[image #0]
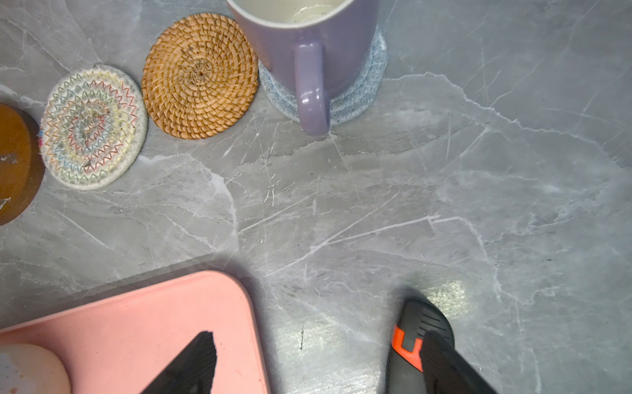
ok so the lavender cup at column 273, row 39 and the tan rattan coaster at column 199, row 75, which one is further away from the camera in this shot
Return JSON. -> {"result": "tan rattan coaster"}
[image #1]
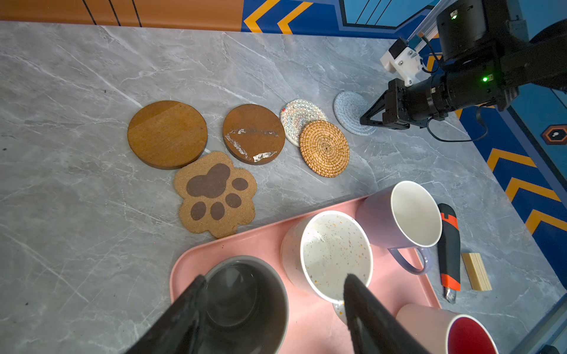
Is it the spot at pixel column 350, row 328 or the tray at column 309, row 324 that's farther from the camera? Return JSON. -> {"result": "tray at column 309, row 324"}
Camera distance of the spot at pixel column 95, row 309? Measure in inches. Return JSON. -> {"result_in": 8.7}
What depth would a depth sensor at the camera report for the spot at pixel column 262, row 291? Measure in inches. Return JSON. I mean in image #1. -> {"result_in": 9.4}
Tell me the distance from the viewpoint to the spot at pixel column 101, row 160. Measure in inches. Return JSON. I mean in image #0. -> {"result_in": 8.9}
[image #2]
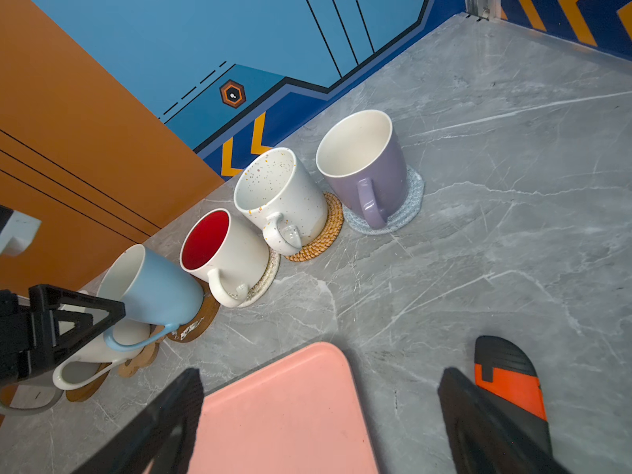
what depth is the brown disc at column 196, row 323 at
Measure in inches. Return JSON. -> {"result_in": 15.2}
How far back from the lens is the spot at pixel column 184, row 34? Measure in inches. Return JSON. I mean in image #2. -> {"result_in": 16.4}
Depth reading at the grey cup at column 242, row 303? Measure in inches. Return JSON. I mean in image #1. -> {"result_in": 10.0}
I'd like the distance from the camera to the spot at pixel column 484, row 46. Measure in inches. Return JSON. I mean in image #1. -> {"result_in": 9.5}
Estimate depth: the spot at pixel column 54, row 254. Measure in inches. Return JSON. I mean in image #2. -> {"result_in": 24.9}
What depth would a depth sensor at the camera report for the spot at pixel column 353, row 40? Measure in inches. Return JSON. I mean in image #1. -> {"result_in": 21.5}
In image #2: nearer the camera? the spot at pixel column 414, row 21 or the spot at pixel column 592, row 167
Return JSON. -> {"result": "spot at pixel column 592, row 167"}
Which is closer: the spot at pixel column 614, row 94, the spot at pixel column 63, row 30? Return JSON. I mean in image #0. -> {"result": "spot at pixel column 614, row 94"}
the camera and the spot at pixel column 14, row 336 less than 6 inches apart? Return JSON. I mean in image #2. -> {"result": false}
